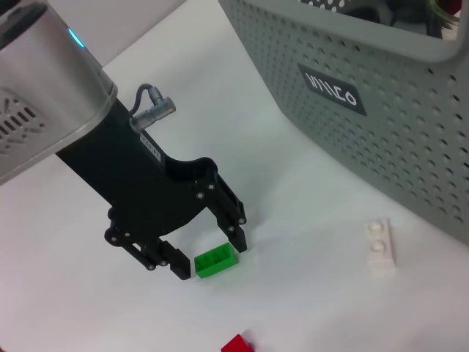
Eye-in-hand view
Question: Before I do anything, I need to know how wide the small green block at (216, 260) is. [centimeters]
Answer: About 1.8 cm

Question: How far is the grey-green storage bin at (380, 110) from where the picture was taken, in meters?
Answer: About 0.227 m

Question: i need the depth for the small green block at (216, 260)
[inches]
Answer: About 13.7 in

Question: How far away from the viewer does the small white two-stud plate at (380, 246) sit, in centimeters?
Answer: About 28.9 cm

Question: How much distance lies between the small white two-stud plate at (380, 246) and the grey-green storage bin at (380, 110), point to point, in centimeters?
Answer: About 10.2 cm

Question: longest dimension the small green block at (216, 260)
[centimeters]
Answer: About 3.6 cm

